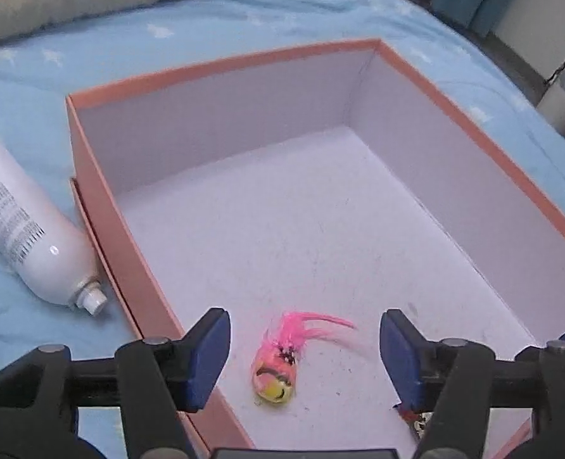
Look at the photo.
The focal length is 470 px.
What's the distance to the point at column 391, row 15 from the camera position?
~72.5 cm

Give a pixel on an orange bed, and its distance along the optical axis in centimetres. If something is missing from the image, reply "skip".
skip

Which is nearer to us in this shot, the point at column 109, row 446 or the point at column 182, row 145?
the point at column 109, row 446

